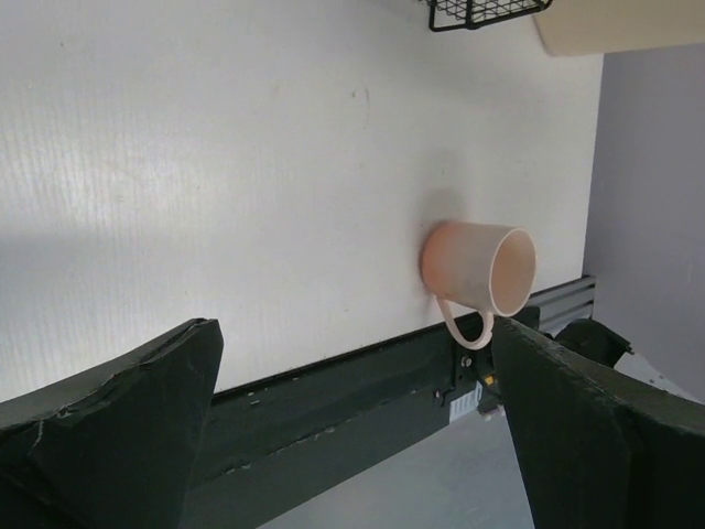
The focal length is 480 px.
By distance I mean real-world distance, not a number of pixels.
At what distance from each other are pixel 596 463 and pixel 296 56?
0.36 m

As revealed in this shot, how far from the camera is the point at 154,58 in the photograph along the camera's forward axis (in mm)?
303

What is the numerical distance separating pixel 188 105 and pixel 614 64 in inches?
28.81

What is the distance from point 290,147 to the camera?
0.38 m

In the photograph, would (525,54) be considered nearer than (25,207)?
No

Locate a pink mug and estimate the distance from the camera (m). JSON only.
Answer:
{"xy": [475, 265], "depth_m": 0.450}

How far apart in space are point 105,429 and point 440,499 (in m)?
0.61

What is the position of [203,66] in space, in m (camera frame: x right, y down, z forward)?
(-0.101, -0.133, 0.324)

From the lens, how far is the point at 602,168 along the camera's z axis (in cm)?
80.2

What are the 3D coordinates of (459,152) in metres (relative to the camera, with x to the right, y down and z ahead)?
(0.117, -0.122, 0.522)

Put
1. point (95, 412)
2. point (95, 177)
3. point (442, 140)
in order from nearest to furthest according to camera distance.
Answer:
1. point (95, 412)
2. point (95, 177)
3. point (442, 140)

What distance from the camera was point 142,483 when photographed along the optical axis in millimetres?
98

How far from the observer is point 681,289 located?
2.411 feet

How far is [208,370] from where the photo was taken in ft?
0.46

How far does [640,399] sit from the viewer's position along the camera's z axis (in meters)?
0.08

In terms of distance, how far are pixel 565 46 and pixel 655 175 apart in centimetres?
32.0

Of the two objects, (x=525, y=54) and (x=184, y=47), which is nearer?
(x=184, y=47)

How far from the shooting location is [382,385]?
497mm
